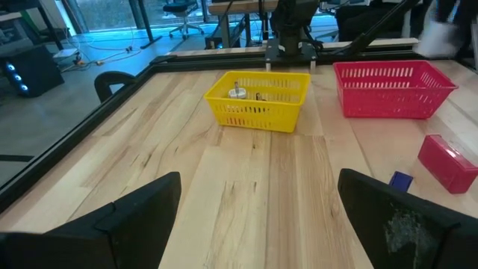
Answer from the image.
Given that the red basket at (393,89) won't move, must the yellow basket at (278,88) go left or right to reach it? Answer: Right.
Advancing 500 mm: do the gripper fingertips stop short of the yellow basket at (278,88)? (Y/N) Answer: N.
